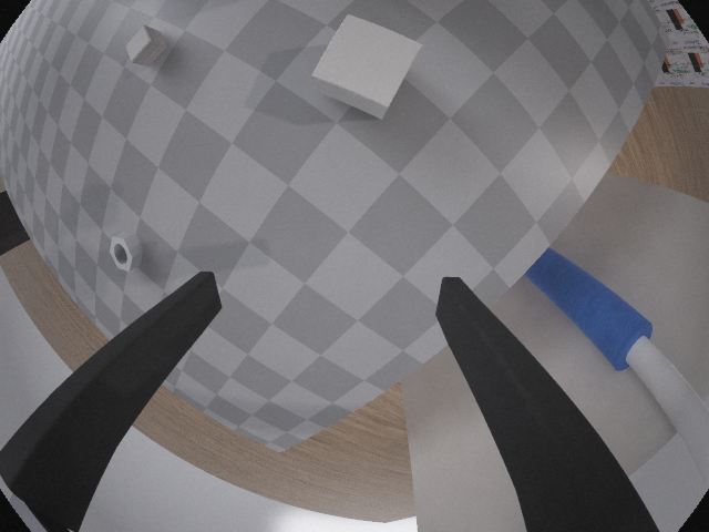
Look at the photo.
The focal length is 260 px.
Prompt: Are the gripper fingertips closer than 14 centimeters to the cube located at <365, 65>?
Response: Yes.

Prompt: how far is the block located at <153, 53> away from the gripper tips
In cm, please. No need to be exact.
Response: Approximately 23 centimeters.

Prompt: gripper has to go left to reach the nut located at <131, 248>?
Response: Yes.

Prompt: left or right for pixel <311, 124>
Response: Left.

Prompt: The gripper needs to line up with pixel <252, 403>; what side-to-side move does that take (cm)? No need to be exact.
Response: Left 11 centimeters.

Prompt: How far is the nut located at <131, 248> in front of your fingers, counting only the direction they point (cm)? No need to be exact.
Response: Approximately 7 centimeters.

